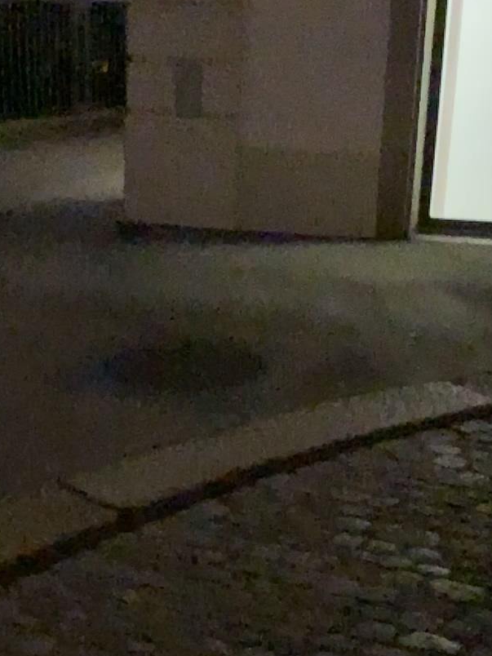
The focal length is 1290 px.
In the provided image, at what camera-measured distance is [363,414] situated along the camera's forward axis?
420 cm

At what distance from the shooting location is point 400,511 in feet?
11.3

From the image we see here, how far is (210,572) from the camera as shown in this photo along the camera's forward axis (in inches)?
122

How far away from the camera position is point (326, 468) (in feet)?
12.4

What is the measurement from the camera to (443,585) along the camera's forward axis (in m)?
3.02

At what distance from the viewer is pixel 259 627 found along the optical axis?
2822 millimetres

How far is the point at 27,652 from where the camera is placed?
8.91 ft
